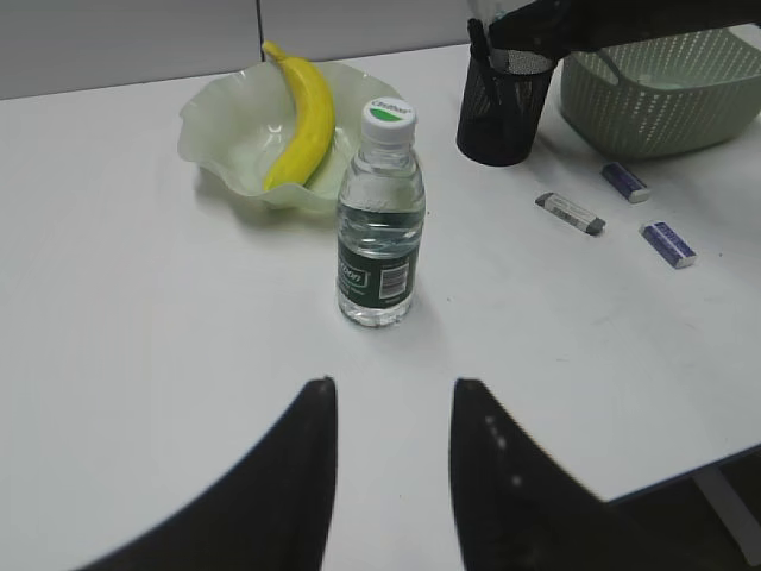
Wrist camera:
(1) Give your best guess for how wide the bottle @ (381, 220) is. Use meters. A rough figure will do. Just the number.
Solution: 0.06
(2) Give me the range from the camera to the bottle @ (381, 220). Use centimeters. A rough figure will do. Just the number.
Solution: 36
